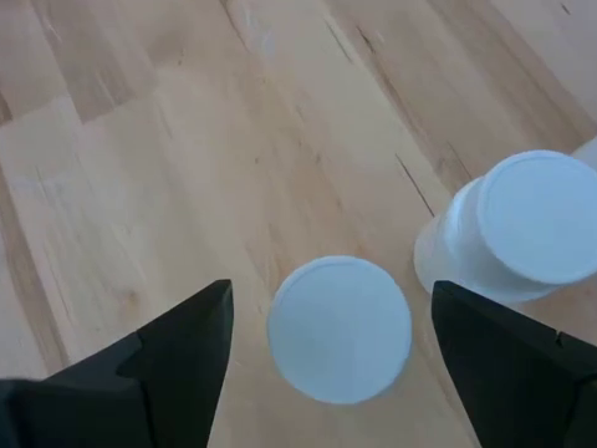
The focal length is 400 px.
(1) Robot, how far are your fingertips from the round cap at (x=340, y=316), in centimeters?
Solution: 0.9 cm.
